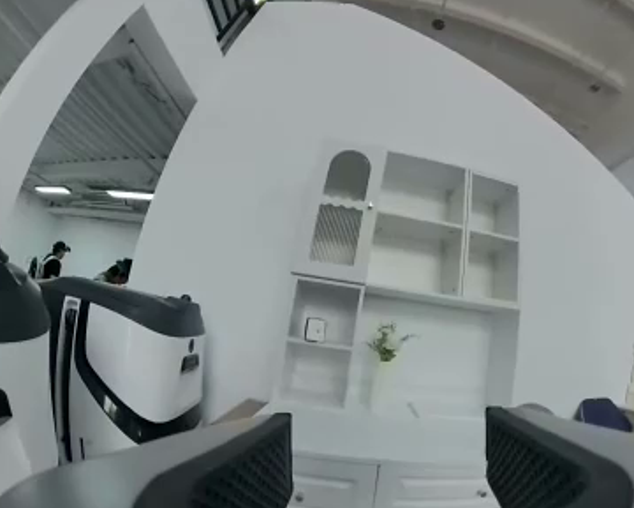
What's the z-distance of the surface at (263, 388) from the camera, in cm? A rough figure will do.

119 centimetres

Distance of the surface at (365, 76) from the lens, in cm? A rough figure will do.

162 centimetres

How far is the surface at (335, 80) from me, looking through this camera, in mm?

1639 millimetres

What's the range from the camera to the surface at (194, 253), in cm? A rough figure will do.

143 centimetres

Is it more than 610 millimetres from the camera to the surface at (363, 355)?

Yes

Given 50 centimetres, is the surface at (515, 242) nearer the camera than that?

No

